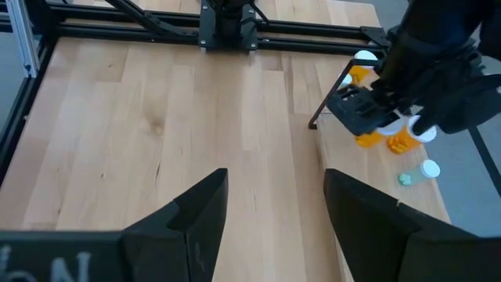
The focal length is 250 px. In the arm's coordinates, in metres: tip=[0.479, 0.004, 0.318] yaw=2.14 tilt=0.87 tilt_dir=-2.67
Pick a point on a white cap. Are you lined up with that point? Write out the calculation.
White cap: pixel (430, 168)
Where the gripper would land if lowered straight down: (234, 249)
Error right in the image ≈ 0.283 m
Error up in the image ≈ 0.104 m
Image right, in the arm's axes = (cos(yaw), sin(yaw)) = (cos(2.14), sin(2.14)) = (-0.539, 0.842)
Image up, in the arm's axes = (-sin(yaw), cos(yaw)) = (-0.842, -0.539)
Move = error right × image right + error up × image up = 0.283 × (-0.539, 0.842) + 0.104 × (-0.842, -0.539) = (-0.240, 0.182) m
Target = tip + move = (0.479, 0.004) + (-0.240, 0.182) = (0.239, 0.186) m
Length of the move = √((-0.240)² + 0.182²) = 0.301 m
Lined up (within 0.02 m)? 0.301 ≥ 0.02, so no
